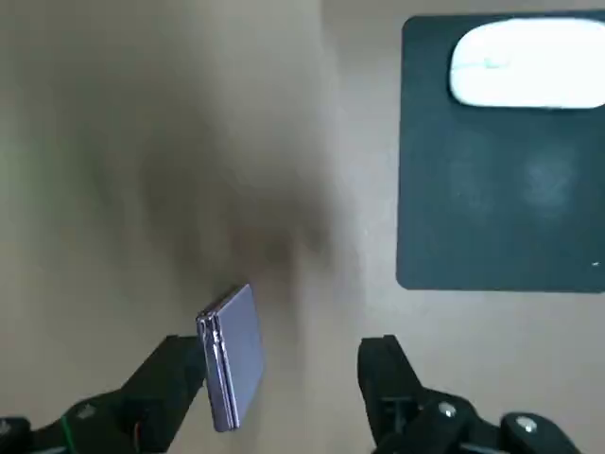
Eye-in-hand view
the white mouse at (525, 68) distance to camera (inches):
9.8
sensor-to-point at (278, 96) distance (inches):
11.4
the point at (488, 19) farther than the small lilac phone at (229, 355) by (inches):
2.1
